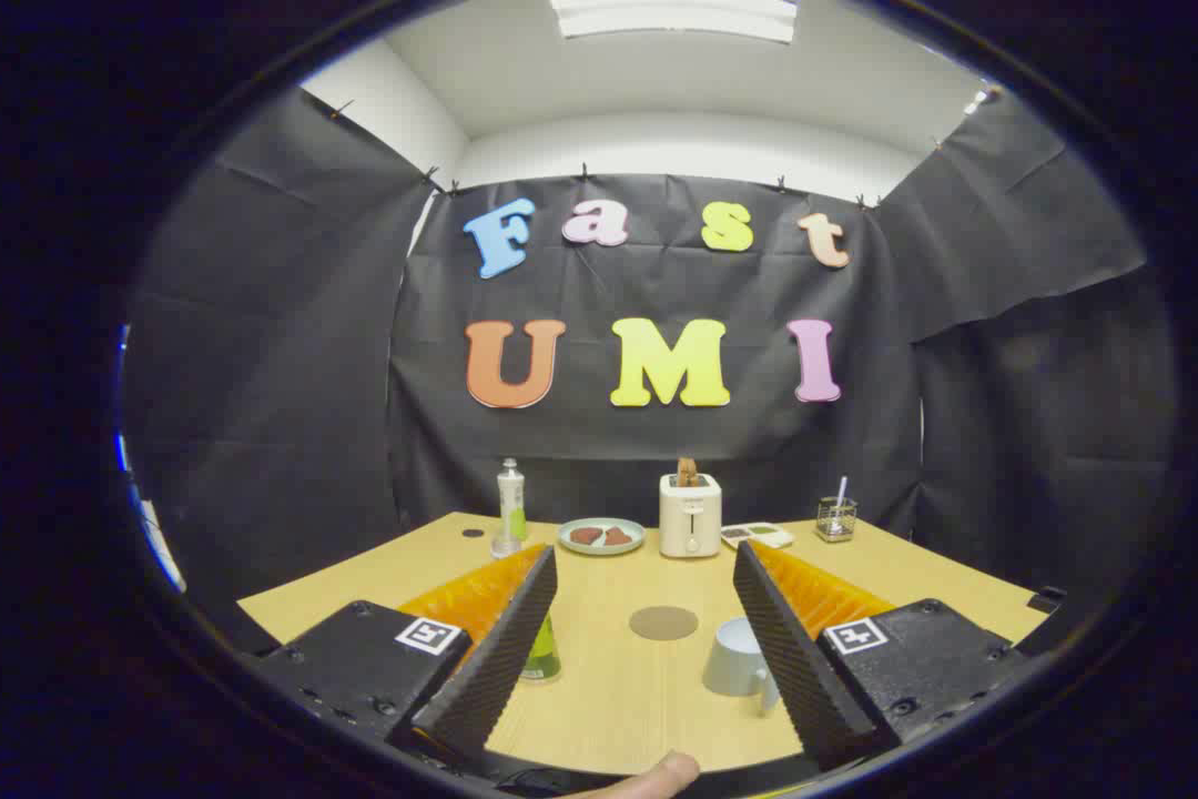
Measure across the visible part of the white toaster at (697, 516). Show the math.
Actual span ≈ 12.3 cm
Edge pixels: (660, 516), (720, 516)
Span in pixels = 720 - 660 = 60 px
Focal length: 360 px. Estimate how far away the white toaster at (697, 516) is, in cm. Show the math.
Depth = focal length * actual span / span in pixels = 360 * 12.3 / 60 = 73.8 cm
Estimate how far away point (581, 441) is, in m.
1.028
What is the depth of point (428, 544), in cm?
62.6
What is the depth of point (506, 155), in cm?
110.5
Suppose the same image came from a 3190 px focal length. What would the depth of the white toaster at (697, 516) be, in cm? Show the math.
Depth = focal length * actual span / span in pixels = 3190 * 12.3 / 60 = 654.0 cm
